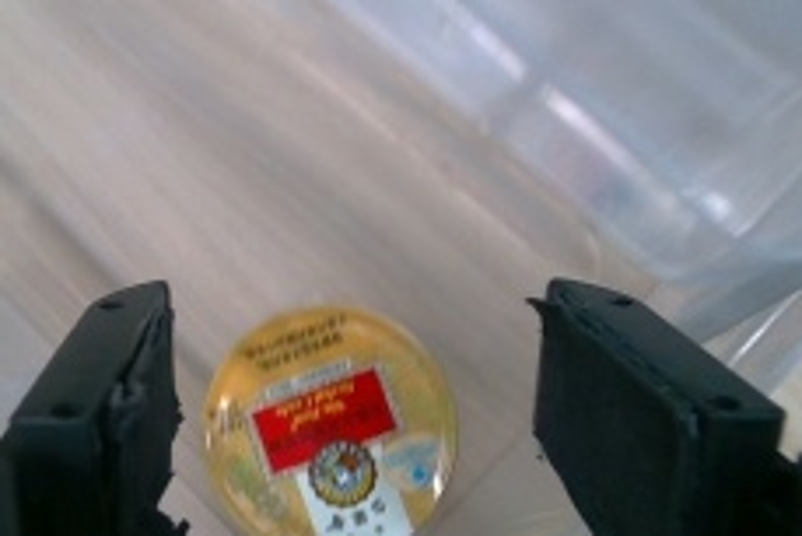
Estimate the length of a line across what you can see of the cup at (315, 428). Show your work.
Real size ≈ 7.0 cm
Edges: (234, 346), (422, 535)
Apparent size = √((422 − 234)² + (535 − 346)²) = 267 px
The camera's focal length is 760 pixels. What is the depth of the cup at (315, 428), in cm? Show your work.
Distance = focal length × real size / apparent size = 760 × 7.0 / 267 = 19.9 cm
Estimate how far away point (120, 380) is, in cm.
8.2
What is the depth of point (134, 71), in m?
0.253
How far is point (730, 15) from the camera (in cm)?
23.8
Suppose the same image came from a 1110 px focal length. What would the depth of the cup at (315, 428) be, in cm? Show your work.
Distance = focal length × real size / apparent size = 1110 × 7.0 / 267 = 29.1 cm
